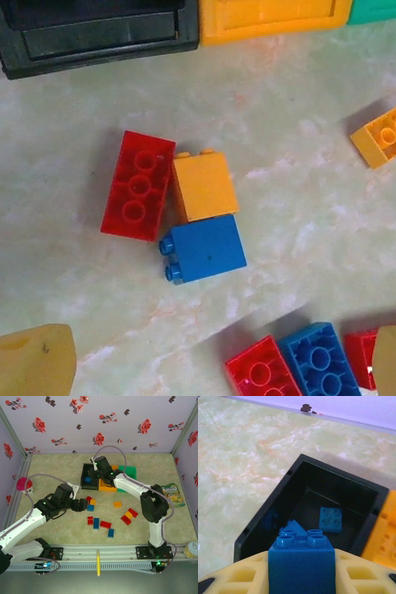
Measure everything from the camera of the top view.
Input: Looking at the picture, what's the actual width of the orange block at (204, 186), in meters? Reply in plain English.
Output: A gripper closing on the orange block at (204, 186) needs an opening of about 0.035 m.
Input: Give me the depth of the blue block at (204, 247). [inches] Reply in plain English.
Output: The distance from the camera to the blue block at (204, 247) is 9.1 in.
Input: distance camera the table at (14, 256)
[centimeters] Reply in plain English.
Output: From where the picture was taken, the table at (14, 256) is about 23.3 cm away.
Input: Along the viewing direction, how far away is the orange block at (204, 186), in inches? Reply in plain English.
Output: Along the camera's viewing axis, the orange block at (204, 186) is 9.5 in out.
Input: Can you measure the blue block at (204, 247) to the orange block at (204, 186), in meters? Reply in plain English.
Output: The vector from the blue block at (204, 247) to the orange block at (204, 186) has a length of 0.036 m.
